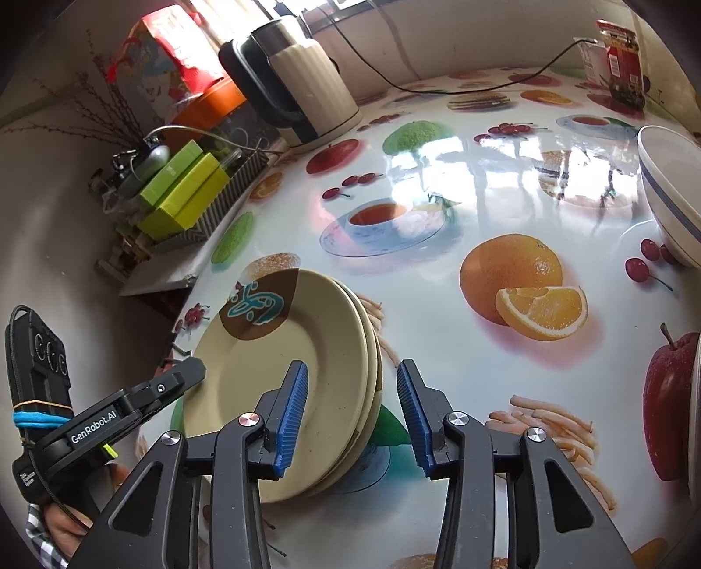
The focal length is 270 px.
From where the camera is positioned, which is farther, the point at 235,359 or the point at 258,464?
the point at 235,359

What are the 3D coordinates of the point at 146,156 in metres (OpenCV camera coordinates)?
(-0.396, -0.274, 0.356)

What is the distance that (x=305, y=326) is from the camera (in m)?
0.16

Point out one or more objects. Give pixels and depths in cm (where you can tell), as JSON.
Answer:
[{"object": "kettle", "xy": [298, 83], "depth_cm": 30.0}, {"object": "plates", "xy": [280, 370]}, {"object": "printed tablecloth", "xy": [438, 350], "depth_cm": 13.8}]

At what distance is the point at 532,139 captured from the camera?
18.6 cm

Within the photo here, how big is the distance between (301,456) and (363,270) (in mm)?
131

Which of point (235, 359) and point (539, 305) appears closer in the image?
point (539, 305)

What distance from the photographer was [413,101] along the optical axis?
0.35m

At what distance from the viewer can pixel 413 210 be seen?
20.5 cm

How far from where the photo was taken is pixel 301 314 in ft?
0.53

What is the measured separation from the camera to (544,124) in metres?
0.19

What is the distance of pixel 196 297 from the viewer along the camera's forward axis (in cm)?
31.2

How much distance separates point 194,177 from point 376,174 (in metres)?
0.35

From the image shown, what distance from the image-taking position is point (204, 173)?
414 millimetres

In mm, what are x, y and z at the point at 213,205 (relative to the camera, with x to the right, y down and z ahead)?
(-236, -159, 405)

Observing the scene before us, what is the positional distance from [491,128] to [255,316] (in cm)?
29.9

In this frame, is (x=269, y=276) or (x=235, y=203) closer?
(x=269, y=276)

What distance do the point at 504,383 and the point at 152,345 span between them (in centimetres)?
114.5
